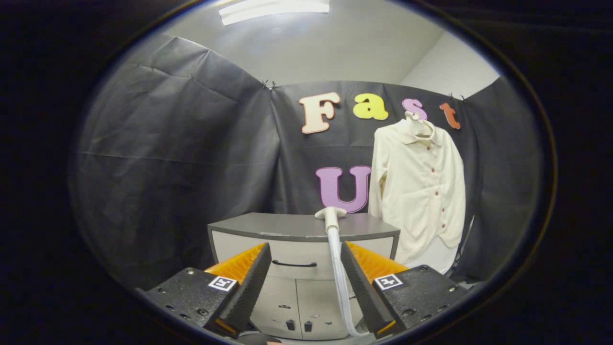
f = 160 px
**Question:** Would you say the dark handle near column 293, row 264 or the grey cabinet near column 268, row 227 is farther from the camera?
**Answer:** The grey cabinet.

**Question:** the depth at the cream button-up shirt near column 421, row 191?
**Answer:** 44.5 cm.

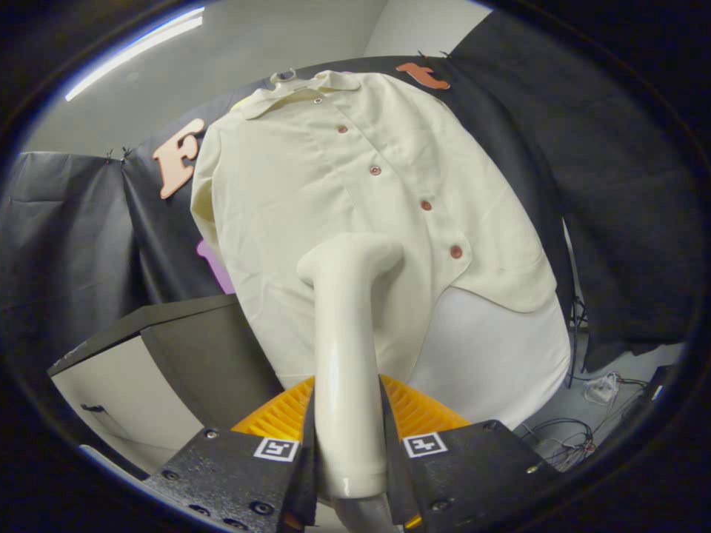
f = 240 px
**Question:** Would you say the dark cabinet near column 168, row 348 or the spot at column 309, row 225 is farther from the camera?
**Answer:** The spot at column 309, row 225.

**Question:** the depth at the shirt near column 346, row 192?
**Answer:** 28.4 cm.

